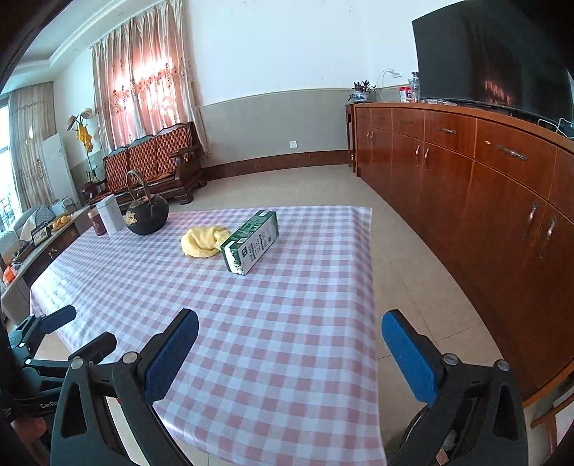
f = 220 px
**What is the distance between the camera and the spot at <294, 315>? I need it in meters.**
0.276 meters.

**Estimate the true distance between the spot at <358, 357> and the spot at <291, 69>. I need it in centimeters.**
277.5 centimeters.

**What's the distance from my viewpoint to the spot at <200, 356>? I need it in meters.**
0.234 meters.

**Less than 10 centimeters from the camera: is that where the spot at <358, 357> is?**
No.

